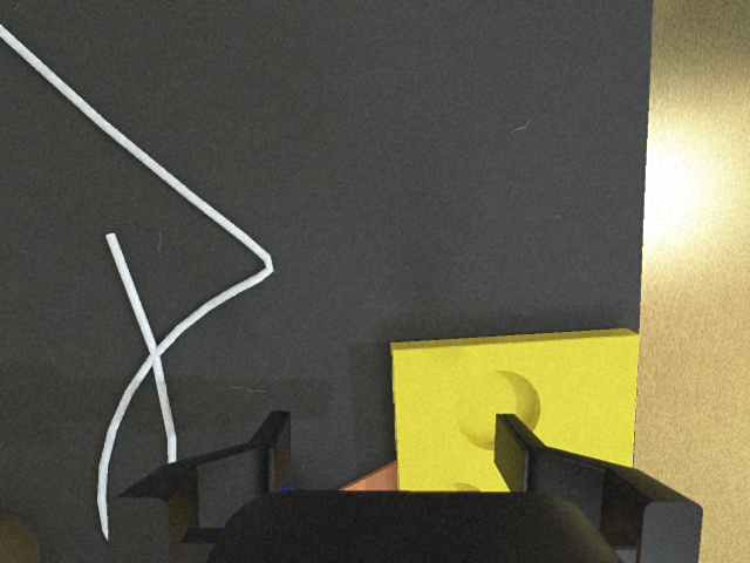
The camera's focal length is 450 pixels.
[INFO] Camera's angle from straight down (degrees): 10 degrees
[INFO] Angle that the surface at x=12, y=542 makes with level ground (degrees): 72 degrees
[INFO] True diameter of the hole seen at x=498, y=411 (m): 0.04m
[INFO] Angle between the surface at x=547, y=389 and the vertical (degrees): 90 degrees
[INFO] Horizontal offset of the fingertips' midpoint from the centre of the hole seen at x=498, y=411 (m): 0.05m
